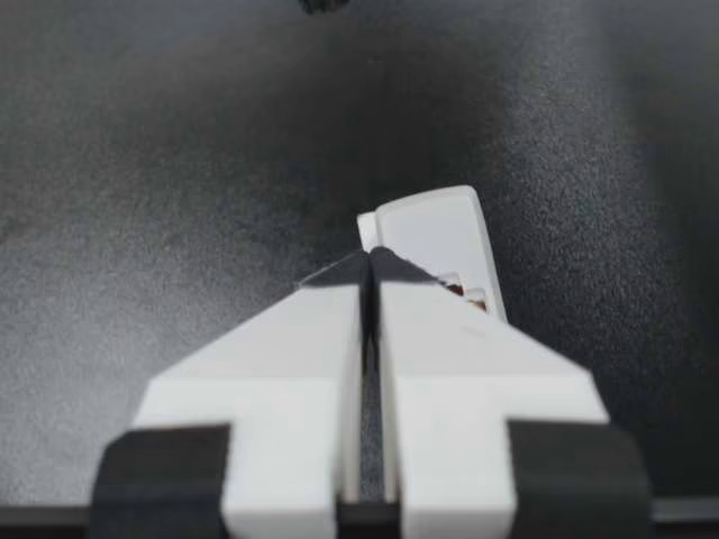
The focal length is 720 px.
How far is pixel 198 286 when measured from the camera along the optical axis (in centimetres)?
34.1

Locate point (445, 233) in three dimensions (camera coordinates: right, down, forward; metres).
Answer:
(0.037, -0.020, 0.299)

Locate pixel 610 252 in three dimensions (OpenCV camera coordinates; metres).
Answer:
(0.109, -0.012, 0.308)

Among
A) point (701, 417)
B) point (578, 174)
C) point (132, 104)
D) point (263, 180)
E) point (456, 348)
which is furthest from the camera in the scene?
point (132, 104)

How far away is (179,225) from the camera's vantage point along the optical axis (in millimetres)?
357

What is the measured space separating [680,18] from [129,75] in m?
0.288

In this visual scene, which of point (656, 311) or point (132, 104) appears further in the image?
point (132, 104)

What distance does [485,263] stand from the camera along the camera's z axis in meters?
0.290

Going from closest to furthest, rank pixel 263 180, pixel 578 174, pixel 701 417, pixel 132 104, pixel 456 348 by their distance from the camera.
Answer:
1. pixel 456 348
2. pixel 701 417
3. pixel 578 174
4. pixel 263 180
5. pixel 132 104

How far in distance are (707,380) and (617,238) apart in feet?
0.226

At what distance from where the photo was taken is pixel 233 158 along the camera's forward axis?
0.365m

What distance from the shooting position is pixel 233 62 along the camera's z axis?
388 millimetres

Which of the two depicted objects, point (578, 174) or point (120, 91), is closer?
point (578, 174)

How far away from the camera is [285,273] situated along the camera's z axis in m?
0.335

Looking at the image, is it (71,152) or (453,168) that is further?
(71,152)

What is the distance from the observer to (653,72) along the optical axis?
0.336m

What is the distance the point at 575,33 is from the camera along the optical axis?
1.156 ft

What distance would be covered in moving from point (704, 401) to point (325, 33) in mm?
258

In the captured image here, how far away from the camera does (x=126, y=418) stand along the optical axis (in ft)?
1.059

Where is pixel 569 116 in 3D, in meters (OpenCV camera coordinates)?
(0.100, -0.077, 0.336)

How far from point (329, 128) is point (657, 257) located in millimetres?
166

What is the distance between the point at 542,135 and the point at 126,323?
216mm

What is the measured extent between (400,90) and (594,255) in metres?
0.128
